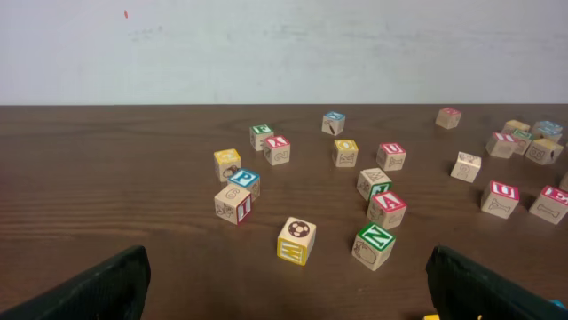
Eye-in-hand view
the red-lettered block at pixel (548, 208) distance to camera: 347 mm
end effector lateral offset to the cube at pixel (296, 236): 11 mm to the right
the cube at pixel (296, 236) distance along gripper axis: 145 mm
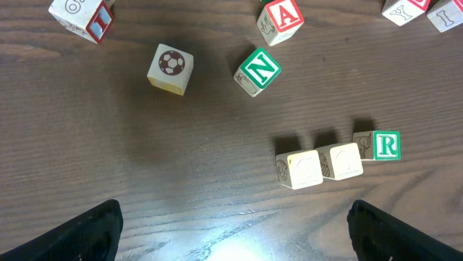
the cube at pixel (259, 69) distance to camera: 207 mm
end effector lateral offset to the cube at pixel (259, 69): 23 mm to the right
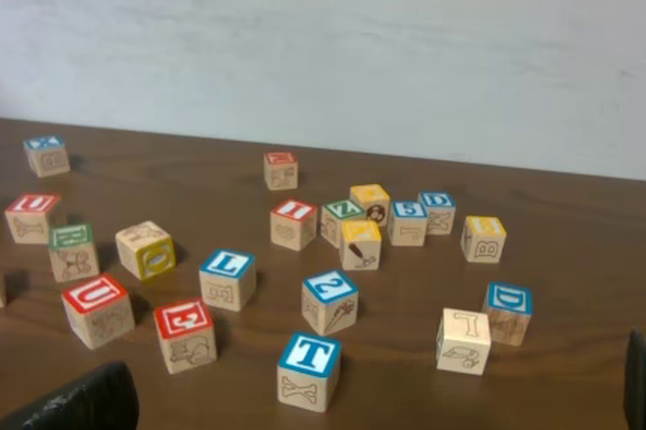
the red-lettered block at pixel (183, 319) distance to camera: 297 mm
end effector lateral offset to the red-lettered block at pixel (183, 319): 120 mm to the left
